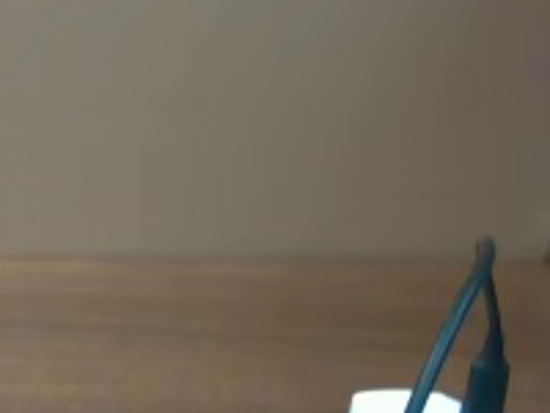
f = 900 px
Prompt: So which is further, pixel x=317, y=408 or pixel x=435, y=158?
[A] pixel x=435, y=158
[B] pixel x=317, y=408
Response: [A]

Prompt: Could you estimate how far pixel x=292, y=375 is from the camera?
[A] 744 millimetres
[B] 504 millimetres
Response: [B]

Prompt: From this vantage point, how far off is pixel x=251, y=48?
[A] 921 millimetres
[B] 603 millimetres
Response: [B]

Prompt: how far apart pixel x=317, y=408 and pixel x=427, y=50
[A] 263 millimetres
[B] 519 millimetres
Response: [A]

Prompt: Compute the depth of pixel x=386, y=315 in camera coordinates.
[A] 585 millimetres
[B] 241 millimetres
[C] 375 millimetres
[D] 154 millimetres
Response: [A]

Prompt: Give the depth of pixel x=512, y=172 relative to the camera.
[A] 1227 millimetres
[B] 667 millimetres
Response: [B]

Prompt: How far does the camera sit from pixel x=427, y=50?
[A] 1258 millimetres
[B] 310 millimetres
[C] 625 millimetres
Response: [C]

